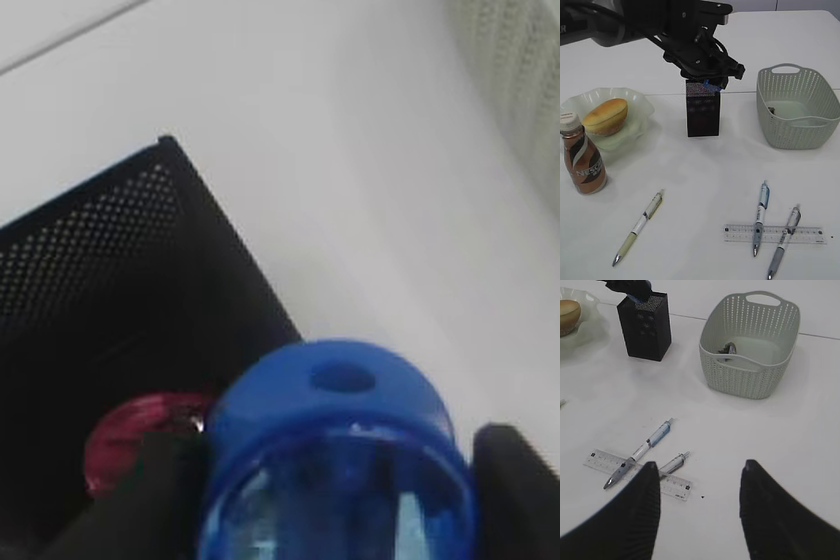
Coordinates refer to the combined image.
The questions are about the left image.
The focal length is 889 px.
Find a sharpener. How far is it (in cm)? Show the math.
Pixel: (334, 506)
Endpoints: (205, 496), (474, 496)
Size in pixels = 474 - 205 = 269 px
Real size: about 3.1 cm
Depth = focal length * real size / size in pixels = 889 * 3.1 / 269 = 10.2 cm
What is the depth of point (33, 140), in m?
0.287
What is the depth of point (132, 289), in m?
0.224
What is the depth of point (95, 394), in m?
0.246
